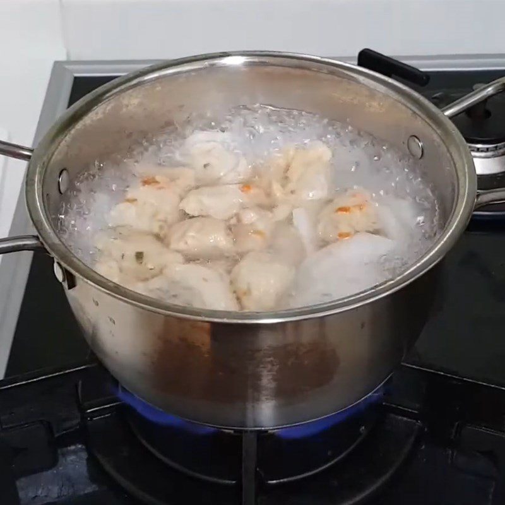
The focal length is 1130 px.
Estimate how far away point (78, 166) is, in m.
0.646
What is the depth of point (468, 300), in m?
0.674
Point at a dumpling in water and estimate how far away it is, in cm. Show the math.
Position in the image: (341, 269)
Endpoints: (290, 297), (394, 243)
Span in pixels = sqrt((394 - 290)^2 + (297 - 243)^2) = 117 px
Actual span ≈ 6.2 cm
Distance = focal length * actual span / span in pixels = 1130 * 6.2 / 117 = 59.9 cm
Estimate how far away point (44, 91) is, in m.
0.815
